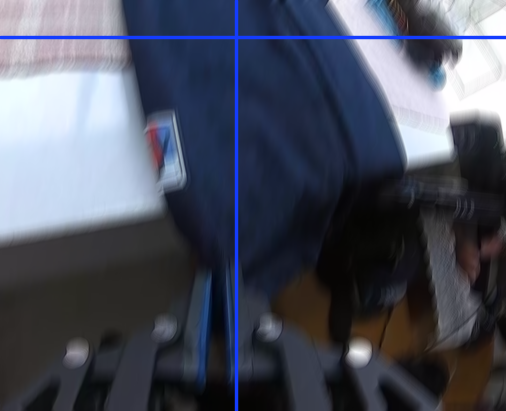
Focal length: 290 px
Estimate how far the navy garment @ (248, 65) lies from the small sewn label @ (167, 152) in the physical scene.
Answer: 3.2 inches.
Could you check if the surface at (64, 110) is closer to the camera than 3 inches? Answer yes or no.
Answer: No.
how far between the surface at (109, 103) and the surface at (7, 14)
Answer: 3.7 inches.
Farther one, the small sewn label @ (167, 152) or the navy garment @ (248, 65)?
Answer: The navy garment.
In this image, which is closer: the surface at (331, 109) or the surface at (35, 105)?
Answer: The surface at (35, 105).
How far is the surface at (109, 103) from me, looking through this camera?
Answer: 4.7 inches.
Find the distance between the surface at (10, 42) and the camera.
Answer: 3.5 inches.
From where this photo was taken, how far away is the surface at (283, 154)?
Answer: 6.1 inches.
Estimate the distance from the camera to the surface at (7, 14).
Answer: 3.4 inches.
